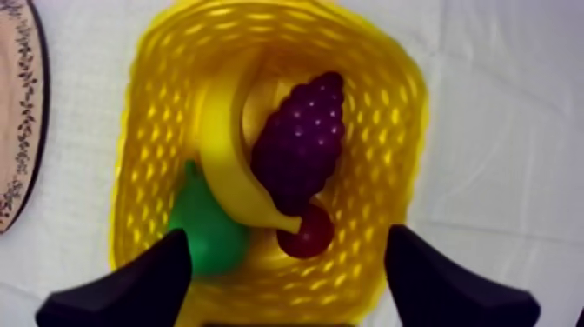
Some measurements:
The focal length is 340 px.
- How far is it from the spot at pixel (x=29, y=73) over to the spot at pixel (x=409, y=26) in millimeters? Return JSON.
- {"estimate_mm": 357}
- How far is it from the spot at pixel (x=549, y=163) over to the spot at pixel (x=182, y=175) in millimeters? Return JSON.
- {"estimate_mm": 413}
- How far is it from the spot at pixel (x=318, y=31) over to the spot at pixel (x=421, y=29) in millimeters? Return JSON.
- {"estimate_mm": 137}
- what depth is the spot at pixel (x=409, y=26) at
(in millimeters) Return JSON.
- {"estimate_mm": 288}
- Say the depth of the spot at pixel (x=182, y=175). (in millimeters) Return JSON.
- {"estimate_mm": 245}
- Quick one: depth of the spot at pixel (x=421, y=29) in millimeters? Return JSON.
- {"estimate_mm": 290}
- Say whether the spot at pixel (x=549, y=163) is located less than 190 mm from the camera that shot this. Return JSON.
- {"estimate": false}
